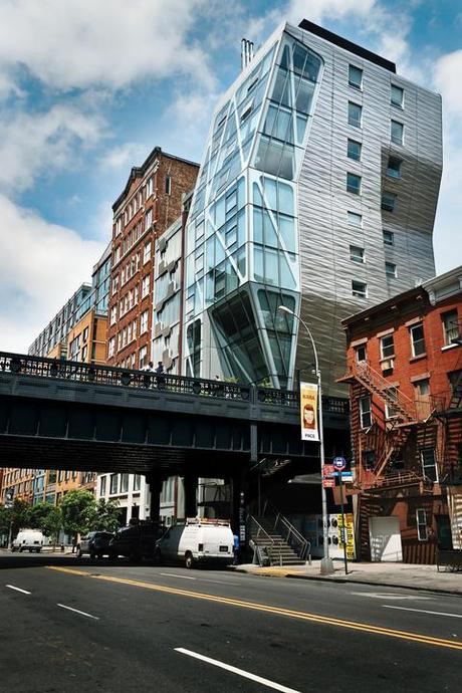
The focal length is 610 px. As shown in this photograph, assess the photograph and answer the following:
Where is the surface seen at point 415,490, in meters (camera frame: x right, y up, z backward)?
(9.23, -7.22, -30.56)

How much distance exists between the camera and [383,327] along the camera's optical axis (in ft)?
117

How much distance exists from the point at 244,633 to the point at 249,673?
265 centimetres

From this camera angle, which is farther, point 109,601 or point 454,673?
point 109,601

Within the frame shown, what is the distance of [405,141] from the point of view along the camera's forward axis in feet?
202

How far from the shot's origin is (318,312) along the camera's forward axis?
172 feet

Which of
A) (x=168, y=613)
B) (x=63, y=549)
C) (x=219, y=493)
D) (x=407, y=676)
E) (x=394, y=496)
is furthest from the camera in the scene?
(x=63, y=549)

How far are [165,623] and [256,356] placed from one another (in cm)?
4053

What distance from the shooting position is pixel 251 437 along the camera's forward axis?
116 ft

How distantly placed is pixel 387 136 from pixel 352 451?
36833mm

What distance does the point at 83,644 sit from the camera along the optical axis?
8.53 meters

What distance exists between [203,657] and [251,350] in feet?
143

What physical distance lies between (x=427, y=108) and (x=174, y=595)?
6259 cm

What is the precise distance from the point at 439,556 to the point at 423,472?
305 inches

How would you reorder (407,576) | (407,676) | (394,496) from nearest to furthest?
(407,676) → (407,576) → (394,496)

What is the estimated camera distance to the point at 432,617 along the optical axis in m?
11.3

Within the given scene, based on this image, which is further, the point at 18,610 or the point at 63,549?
the point at 63,549

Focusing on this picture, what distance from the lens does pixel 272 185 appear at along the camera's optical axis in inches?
2079

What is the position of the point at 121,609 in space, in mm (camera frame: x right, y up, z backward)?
(-2188, -5225, -12141)

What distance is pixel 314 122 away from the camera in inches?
2200

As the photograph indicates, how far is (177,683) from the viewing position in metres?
6.41

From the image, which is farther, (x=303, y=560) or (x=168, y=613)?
(x=303, y=560)

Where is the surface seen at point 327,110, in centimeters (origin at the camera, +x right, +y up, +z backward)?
(902, 2192, -5681)
